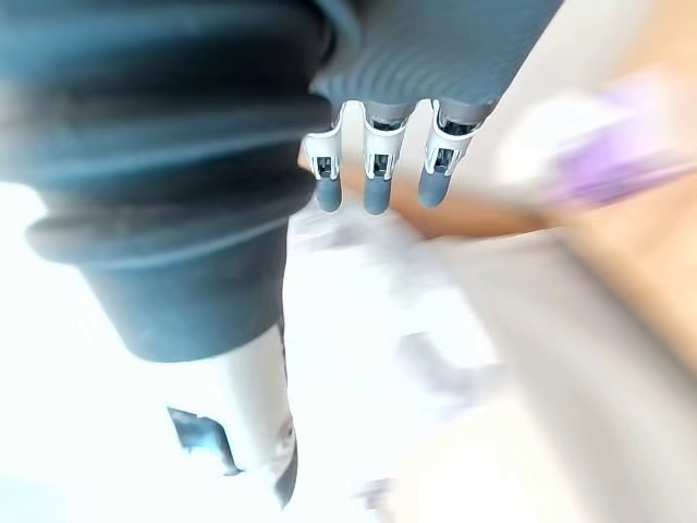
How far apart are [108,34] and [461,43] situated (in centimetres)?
6.1

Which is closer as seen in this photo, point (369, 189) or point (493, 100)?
point (493, 100)

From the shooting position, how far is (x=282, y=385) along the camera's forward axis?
0.08 m

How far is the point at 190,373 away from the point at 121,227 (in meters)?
0.03

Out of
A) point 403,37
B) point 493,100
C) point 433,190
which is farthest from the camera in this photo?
point 433,190

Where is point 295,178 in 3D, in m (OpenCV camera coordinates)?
(-0.008, -0.018, 0.060)

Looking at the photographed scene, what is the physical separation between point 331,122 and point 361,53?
0.02 m

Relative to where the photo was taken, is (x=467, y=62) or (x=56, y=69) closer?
(x=56, y=69)

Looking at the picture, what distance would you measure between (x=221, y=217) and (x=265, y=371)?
0.114ft

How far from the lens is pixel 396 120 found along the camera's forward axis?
5.18 inches

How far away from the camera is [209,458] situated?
72 mm

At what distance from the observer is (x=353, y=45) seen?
61mm

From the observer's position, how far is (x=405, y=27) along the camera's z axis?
6.0cm

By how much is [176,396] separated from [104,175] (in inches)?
1.72

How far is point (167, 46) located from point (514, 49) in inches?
2.69

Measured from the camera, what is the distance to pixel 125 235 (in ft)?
0.16

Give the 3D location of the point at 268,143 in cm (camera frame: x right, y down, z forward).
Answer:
(-1.2, -2.2, 5.4)

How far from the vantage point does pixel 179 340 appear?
0.198 ft

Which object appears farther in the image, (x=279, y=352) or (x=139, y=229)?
(x=279, y=352)

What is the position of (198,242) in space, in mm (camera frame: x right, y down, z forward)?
(-22, -5, 52)

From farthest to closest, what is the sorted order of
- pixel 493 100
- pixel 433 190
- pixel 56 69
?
pixel 433 190 → pixel 493 100 → pixel 56 69

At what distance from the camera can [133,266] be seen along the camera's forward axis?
52 mm

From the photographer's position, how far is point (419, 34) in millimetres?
62
